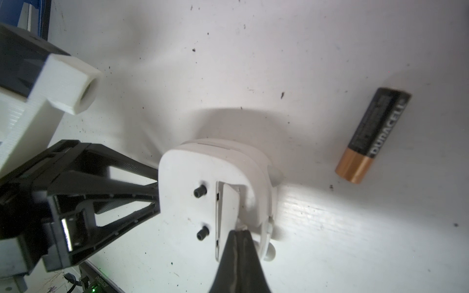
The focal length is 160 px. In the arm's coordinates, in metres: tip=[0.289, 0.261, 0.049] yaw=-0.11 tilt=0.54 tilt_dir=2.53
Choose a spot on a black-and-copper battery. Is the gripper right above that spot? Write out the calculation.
Black-and-copper battery: pixel (389, 101)
Spot straight below the gripper: (262, 201)
Error right in the picture ≈ 0.063 m
Error up in the picture ≈ 0.073 m
Picture right, in the arm's axes = (cos(yaw), sin(yaw)) = (cos(-0.11), sin(-0.11)) = (0.994, -0.110)
Picture up, in the arm's axes = (-sin(yaw), cos(yaw)) = (0.110, 0.994)
Move = error right × picture right + error up × picture up = 0.063 × (0.994, -0.110) + 0.073 × (0.110, 0.994) = (0.071, 0.066) m
New position = tip + move = (0.289, 0.261) + (0.071, 0.066) = (0.360, 0.327) m
Distance to move = √(0.071² + 0.066²) = 0.097 m
Lined up (within 0.02 m)? 0.097 ≥ 0.02, so no
